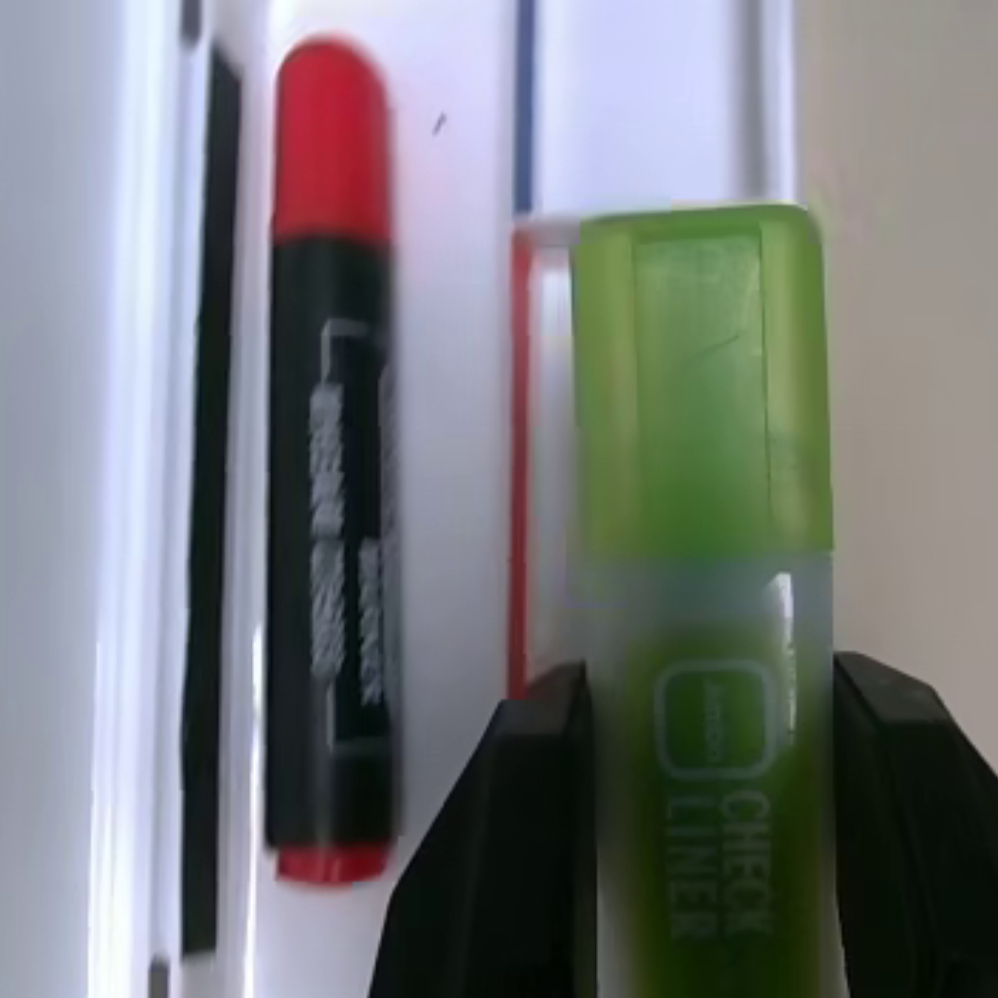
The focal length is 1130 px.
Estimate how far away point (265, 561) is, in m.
0.16
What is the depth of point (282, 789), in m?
0.16
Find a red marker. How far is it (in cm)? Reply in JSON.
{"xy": [328, 484], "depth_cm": 15.7}
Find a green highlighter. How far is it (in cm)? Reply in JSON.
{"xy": [706, 572], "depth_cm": 11.5}
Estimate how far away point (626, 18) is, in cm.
16.9
